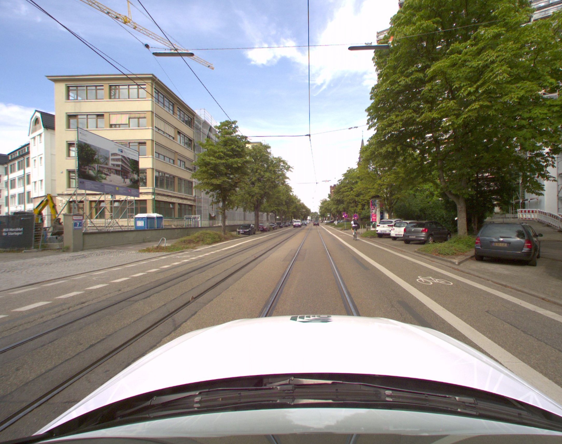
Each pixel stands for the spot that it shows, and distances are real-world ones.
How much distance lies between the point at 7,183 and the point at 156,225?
7875cm

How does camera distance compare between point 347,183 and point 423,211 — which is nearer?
point 423,211

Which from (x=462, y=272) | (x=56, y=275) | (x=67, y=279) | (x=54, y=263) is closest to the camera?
(x=462, y=272)

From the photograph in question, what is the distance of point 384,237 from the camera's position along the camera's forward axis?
20935mm

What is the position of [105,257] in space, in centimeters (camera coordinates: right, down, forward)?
(-822, 164, 1297)

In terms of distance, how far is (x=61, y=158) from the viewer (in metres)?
37.5

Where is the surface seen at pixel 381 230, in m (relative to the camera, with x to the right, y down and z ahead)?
(8.67, 0.75, 20.73)

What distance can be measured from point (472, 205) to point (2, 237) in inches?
1142

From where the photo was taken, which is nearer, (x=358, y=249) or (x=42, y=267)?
(x=42, y=267)

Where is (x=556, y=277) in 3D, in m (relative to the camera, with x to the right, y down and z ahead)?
(7.18, 1.44, 5.81)

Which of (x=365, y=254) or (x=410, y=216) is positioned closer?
(x=365, y=254)

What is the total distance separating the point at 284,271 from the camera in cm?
775

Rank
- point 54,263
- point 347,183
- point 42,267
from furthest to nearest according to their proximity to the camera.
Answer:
point 347,183
point 54,263
point 42,267

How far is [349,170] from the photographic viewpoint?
4389cm

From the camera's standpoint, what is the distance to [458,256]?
360 inches

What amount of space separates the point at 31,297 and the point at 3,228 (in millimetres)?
13434

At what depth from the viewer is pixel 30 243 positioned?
14916 millimetres

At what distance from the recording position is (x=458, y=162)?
1145cm

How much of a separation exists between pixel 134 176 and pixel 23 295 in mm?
15471

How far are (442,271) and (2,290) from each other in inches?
463

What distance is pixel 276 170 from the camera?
3717 cm

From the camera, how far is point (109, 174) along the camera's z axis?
58.1 ft

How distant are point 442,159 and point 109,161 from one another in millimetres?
20459
